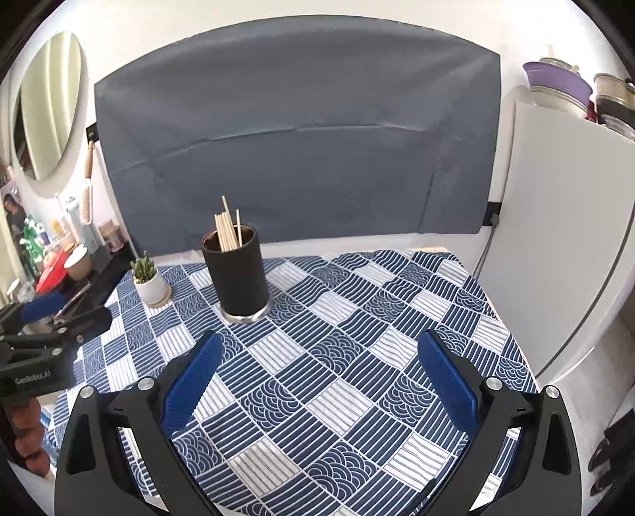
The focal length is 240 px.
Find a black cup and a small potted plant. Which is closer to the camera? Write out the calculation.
Black cup: at (237, 271), depth ≈ 40.5 cm
Small potted plant: at (151, 285), depth ≈ 46.6 cm
Comparison: 40.5 < 46.6
Closer to the camera: black cup
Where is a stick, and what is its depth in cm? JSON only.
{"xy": [241, 233], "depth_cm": 45.8}
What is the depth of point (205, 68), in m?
0.40
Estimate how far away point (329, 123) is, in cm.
50.9
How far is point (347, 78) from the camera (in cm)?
44.2
